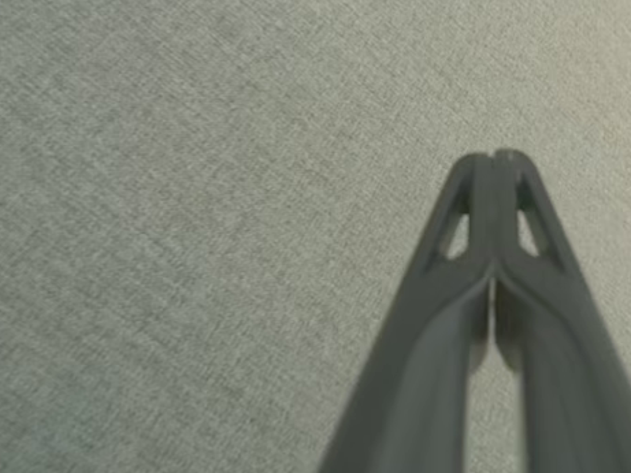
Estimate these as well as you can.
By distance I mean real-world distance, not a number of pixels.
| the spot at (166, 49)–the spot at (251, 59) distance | 26 mm. |
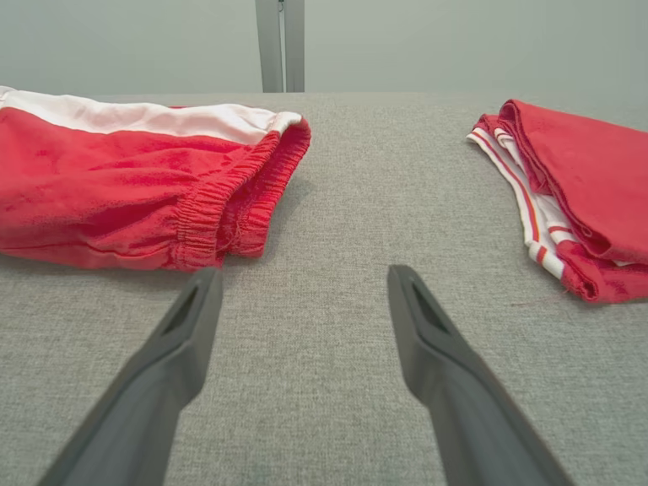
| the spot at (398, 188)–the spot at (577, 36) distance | 624 mm. |
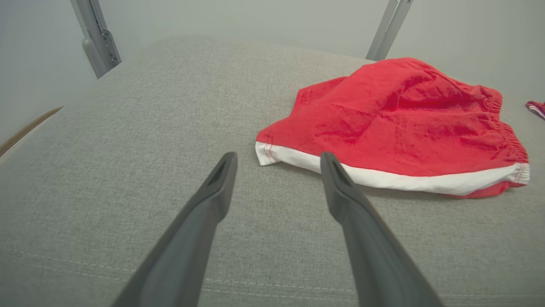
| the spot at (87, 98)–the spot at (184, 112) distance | 142 mm. |
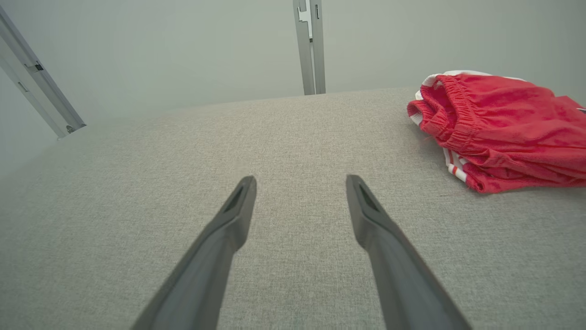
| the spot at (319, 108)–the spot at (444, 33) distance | 528 mm. |
